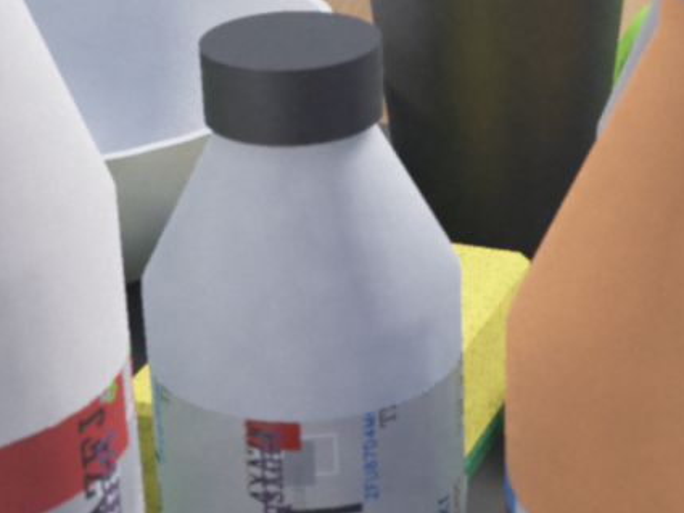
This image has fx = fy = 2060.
At what distance from the camera does pixel (369,356) appear, in mm? 333 mm
How far are the cup seen at (496,26) and pixel (369,356) from each other, in mm? 215 mm
How far away does pixel (443,81) sit from the point where this was shot, in mm? 543 mm
Which object has the greater depth, pixel (593,324) or the cup seen at (496,26)? the cup seen at (496,26)
Can you tell how far pixel (124,232) is from the camera, in mm? 516 mm
Checking: how far is pixel (662,203) from my camera right now, in mm? 227 mm
